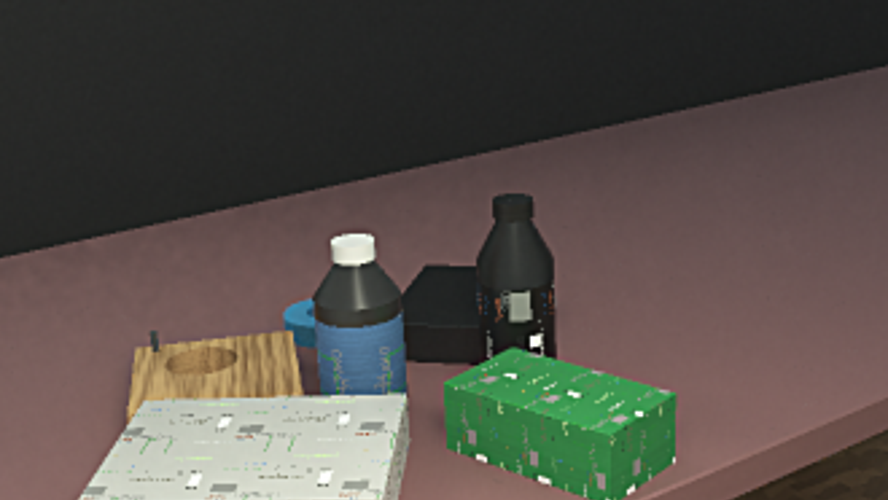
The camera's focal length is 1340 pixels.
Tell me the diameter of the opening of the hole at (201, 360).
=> 5.4 centimeters
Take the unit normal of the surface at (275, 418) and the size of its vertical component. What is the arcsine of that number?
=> 90 degrees
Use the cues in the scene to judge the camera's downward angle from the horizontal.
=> 18 degrees
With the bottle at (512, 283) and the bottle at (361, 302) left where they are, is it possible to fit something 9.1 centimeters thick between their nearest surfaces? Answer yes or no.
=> No
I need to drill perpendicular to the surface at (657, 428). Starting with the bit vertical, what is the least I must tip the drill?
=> 90 degrees
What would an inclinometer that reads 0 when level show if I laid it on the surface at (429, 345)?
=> 90 degrees
